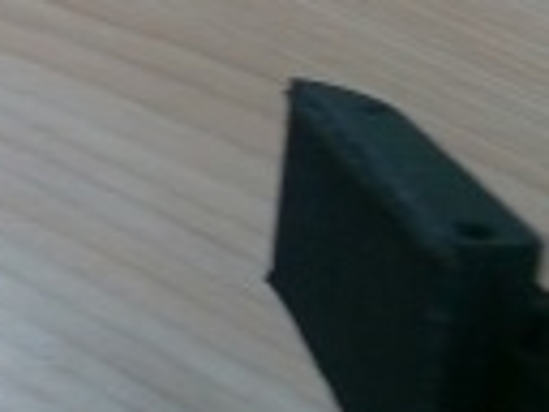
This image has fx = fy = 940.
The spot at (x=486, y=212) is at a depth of eight centimetres.
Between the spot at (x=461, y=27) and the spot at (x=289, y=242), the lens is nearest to the spot at (x=289, y=242).
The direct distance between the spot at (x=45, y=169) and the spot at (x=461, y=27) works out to nine centimetres.
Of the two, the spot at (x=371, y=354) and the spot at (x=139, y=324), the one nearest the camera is the spot at (x=371, y=354).
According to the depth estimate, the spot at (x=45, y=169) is sixteen centimetres from the camera.
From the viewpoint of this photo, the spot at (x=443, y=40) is nineteen centimetres away.
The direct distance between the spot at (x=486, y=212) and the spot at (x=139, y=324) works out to eight centimetres.
